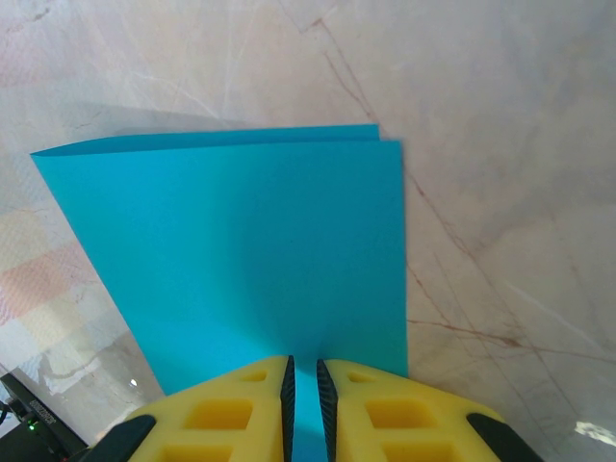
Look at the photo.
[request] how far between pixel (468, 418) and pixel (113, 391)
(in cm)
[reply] roughly 21.2 centimeters
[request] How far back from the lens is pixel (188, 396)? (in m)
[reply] roughly 0.070 meters
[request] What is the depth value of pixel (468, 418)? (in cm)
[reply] roughly 6.1 centimeters
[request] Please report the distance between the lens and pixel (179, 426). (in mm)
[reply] roughly 61 millimeters
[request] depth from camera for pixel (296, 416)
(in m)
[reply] roughly 0.109 meters
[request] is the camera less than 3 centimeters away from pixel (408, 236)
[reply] no
